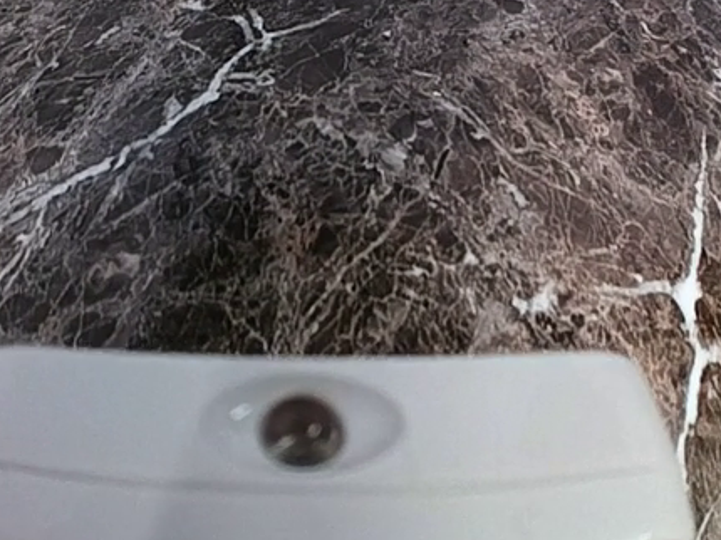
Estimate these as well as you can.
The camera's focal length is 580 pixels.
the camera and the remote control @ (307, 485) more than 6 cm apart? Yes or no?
no
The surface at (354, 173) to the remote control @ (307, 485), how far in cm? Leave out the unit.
19.5
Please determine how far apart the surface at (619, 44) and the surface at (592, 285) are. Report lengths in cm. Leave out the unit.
15.8
